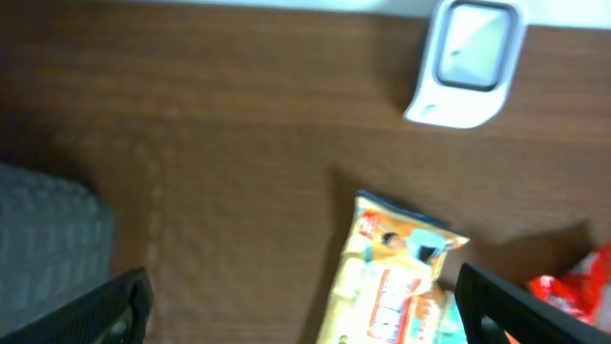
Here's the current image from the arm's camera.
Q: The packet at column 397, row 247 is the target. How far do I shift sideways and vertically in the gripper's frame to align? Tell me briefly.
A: The gripper should go 9.6 centimeters right and 14.3 centimeters down.
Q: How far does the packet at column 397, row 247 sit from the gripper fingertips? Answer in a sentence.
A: From the end effector fingertips to the packet at column 397, row 247 it is 25.6 centimeters.
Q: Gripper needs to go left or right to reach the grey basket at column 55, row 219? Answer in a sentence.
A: The lateral correction needed for the grey basket at column 55, row 219 is to the left.
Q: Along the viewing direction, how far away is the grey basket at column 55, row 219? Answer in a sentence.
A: The camera is separated from the grey basket at column 55, row 219 by 25.9 centimeters.
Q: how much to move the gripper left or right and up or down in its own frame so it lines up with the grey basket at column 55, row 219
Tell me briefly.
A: The gripper should go 21.2 centimeters left and 7.7 centimeters down.
